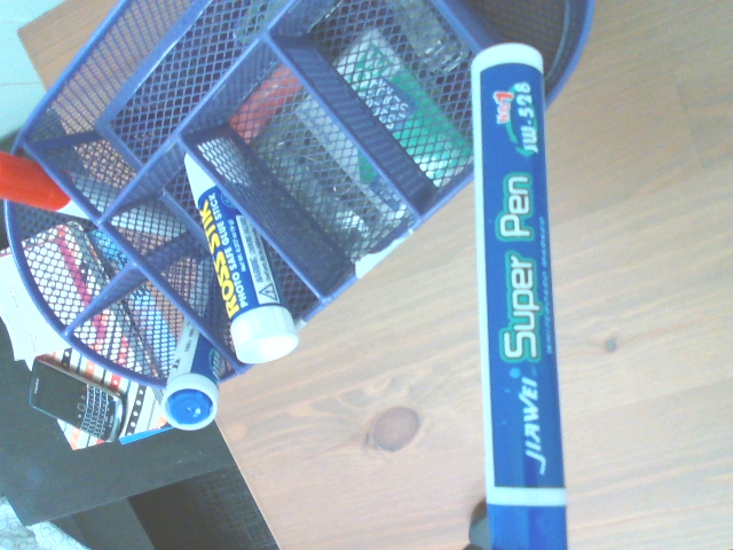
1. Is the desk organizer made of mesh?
Yes, it is.
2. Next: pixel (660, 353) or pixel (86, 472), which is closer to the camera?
pixel (660, 353)
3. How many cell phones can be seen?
One
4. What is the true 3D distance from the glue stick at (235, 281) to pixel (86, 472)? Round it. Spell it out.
seventy centimetres
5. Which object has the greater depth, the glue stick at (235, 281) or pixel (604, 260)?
pixel (604, 260)
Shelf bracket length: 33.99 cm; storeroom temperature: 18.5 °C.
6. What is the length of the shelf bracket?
33.99 cm
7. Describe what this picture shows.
A blue Jiawei Super Pen marker is in front of a wooden table, beside a blue mesh organizer holding a Ross glue stick and other stationery, with a phone lying lower down at the left.
